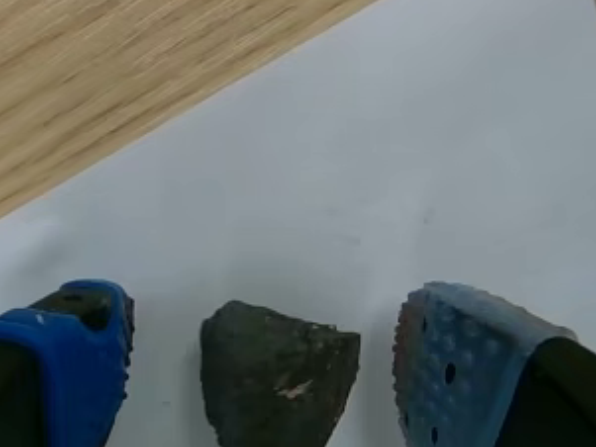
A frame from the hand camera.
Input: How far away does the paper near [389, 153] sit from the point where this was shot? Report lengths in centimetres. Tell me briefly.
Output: The distance between the lens and the paper near [389, 153] is 12.7 centimetres.
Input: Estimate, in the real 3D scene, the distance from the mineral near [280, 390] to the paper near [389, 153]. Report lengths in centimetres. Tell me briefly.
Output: Taking depth into account, the mineral near [280, 390] and the paper near [389, 153] are 4.2 centimetres apart.
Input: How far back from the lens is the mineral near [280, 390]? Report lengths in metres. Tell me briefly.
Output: The mineral near [280, 390] has a depth from the camera of 0.108 metres.
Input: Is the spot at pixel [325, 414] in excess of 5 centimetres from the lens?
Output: Yes.
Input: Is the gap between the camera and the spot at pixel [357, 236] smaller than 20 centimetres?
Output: Yes.
